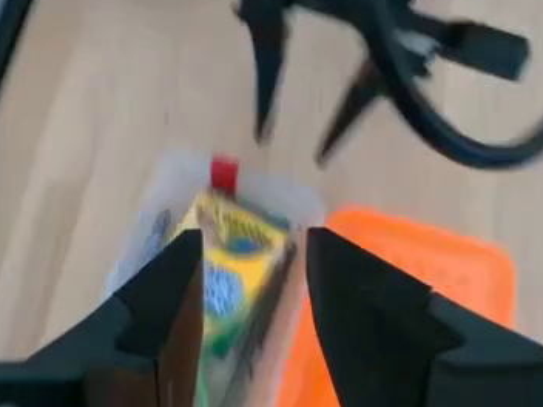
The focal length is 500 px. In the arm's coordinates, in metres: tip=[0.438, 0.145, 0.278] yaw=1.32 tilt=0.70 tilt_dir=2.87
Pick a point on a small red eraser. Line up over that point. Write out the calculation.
Small red eraser: at (224, 174)
Where the gripper would land: (224, 316)
Gap right in the image: about 0.002 m
Gap up in the image: about 0.111 m
Image right, in the arm's axes = (cos(yaw), sin(yaw)) = (cos(1.32), sin(1.32)) = (0.248, 0.969)
Image up, in the arm's axes = (-sin(yaw), cos(yaw)) = (-0.969, 0.248)
Move = gap right * image right + gap up * image up = 0.002 * (0.248, 0.969) + 0.111 * (-0.969, 0.248) = (-0.107, 0.029) m
New position = tip + move = (0.438, 0.145) + (-0.107, 0.029) = (0.331, 0.174) m
Length of the move = sqrt((-0.107)^2 + 0.029^2) = 0.111 m
Lined up before the move (within 0.02 m)? 0.111 >= 0.02, so no
